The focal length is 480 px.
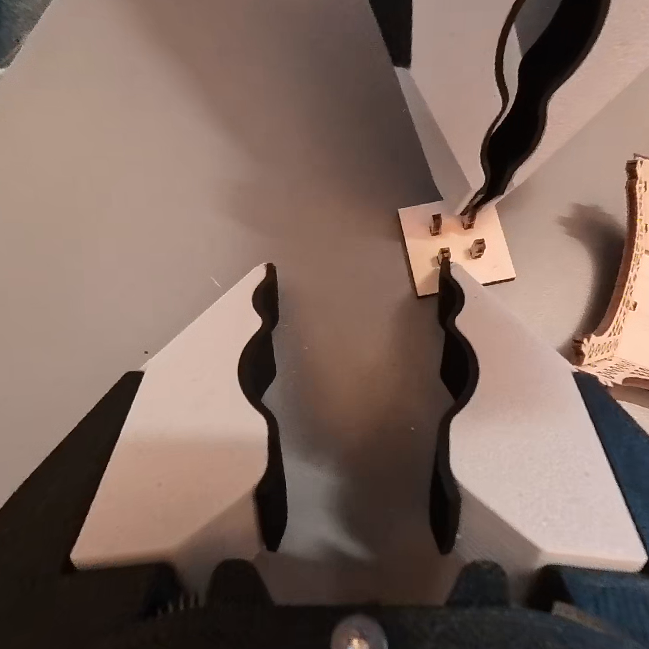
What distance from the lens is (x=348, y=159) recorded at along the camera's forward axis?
17.2 centimetres

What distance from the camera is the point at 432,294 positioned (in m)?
0.15

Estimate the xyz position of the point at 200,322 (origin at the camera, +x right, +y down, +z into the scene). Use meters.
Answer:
(-0.026, -0.001, 0.107)

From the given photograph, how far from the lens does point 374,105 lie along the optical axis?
17.6 centimetres

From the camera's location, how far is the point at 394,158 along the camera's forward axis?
0.555 feet

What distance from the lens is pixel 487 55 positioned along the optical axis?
0.10m

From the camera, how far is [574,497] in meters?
0.07

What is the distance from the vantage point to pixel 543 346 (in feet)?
0.31

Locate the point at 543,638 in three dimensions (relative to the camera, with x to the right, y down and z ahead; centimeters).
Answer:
(2.3, 3.3, 5.0)

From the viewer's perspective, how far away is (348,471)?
143mm

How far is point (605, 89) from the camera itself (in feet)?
0.34
